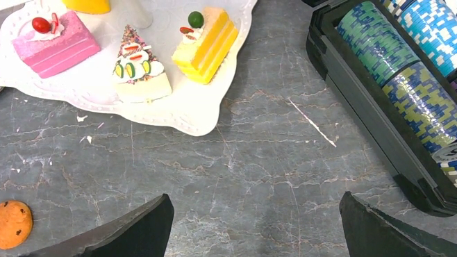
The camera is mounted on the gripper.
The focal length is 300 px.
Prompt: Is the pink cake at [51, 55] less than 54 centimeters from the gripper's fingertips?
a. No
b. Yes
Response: b

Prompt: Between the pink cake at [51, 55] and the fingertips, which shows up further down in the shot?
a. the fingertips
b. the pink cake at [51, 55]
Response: a

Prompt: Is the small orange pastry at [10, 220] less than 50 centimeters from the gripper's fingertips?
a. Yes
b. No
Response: a

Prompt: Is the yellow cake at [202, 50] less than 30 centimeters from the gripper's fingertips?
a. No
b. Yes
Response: b

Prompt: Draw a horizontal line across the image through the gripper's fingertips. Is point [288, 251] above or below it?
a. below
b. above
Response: a

